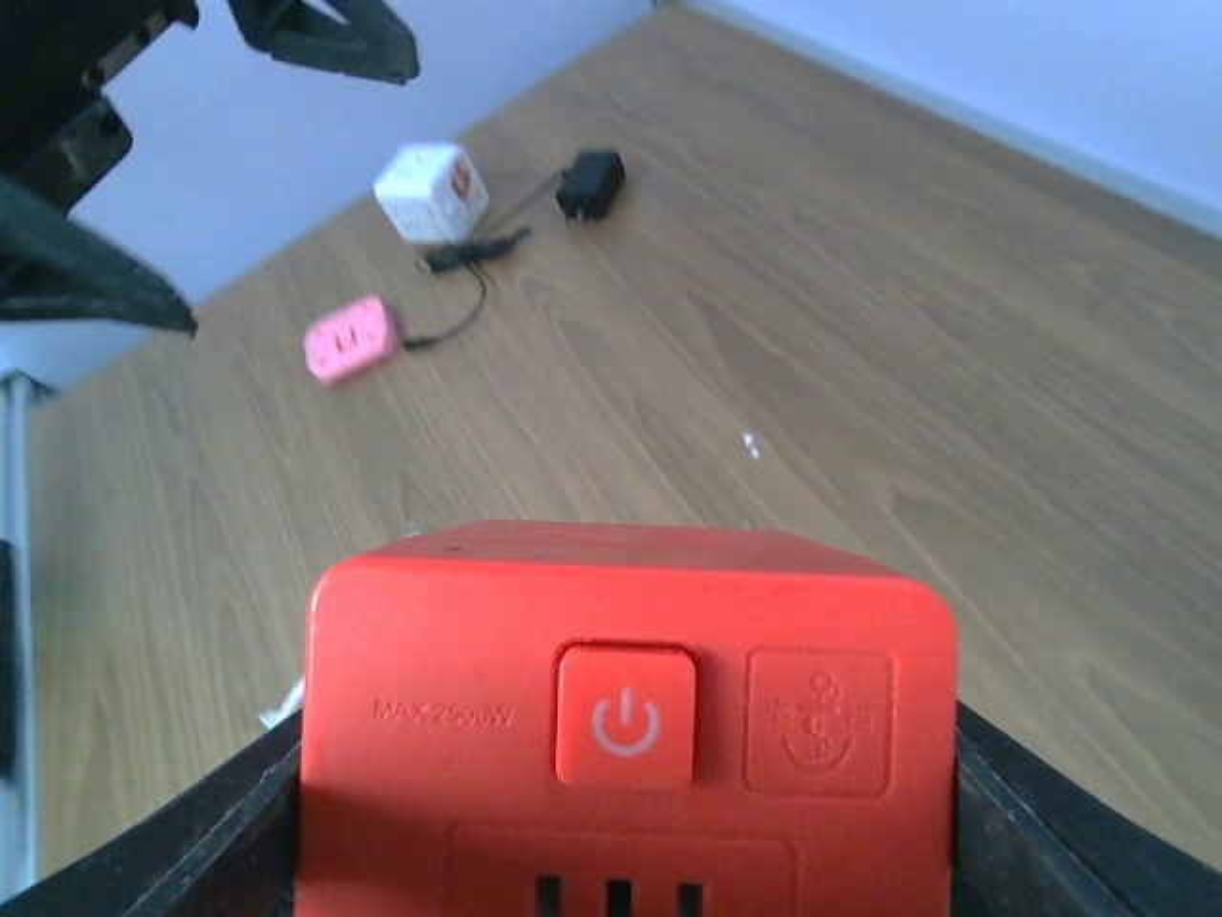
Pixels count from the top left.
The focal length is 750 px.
What does the white cube adaptor at (430, 191) measure across? Tell me briefly. Somewhere near 7.6 centimeters.
